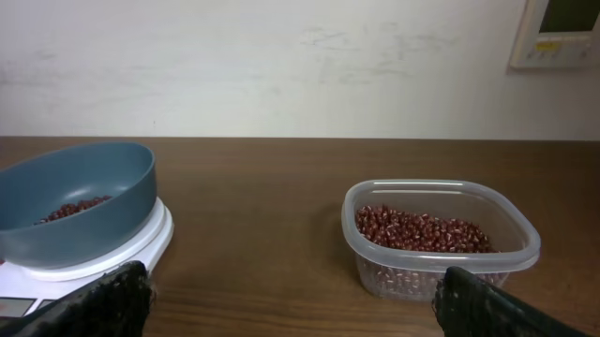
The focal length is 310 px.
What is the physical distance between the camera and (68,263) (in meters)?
0.272

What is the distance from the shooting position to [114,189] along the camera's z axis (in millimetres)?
382

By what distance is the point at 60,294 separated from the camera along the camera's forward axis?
27.5 cm

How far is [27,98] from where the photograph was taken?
0.642 metres

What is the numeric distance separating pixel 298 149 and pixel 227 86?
0.186m

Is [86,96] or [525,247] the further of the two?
[86,96]

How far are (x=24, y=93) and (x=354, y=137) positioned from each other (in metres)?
0.699

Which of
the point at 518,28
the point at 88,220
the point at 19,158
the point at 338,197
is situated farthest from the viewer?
the point at 19,158

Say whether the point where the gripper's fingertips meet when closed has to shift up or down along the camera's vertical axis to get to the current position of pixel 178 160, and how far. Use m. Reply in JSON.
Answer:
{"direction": "up", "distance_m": 0.048}

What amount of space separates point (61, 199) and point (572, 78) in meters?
0.811

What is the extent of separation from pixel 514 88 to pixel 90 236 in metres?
0.674

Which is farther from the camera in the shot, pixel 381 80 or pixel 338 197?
pixel 381 80

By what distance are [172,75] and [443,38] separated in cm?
50.2

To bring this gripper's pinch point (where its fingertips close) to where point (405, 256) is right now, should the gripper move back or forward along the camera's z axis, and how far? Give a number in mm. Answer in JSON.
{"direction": "forward", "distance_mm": 142}

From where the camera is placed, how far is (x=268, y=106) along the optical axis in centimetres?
60.5

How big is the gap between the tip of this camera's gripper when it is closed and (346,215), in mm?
194

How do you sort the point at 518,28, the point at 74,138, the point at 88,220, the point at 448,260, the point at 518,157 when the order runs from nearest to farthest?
the point at 448,260, the point at 88,220, the point at 518,28, the point at 518,157, the point at 74,138

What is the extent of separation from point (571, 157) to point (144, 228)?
679 mm

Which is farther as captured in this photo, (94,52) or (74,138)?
(74,138)

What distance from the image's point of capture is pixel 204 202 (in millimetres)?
437

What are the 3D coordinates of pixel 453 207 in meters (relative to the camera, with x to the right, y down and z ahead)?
(0.169, 0.043, 0.328)

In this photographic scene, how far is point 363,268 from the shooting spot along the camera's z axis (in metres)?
0.278

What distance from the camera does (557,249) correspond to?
33.8 cm

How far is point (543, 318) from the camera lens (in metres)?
0.062

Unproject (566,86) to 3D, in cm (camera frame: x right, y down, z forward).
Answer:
(48.2, -14.6, 53.9)

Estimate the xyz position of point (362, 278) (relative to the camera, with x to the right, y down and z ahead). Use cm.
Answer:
(6.3, 10.6, 29.2)

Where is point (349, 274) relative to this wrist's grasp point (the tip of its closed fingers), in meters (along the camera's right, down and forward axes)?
(0.054, 0.076, 0.221)
